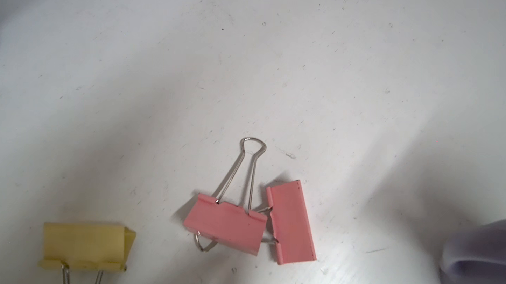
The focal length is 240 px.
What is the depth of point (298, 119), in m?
0.198
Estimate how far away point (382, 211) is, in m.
0.181
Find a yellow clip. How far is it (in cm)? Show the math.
Position in the image: (81, 246)
Opposite edges: (43, 245), (130, 248)
Apparent size = √((130 − 43)² + (248 − 245)²) = 87 px
Real size ≈ 5.2 cm
Distance = focal length × real size / apparent size = 240 × 5.2 / 87 = 14.3 cm
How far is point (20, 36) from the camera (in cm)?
20.3
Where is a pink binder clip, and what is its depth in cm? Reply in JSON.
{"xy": [216, 220], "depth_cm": 15.8}
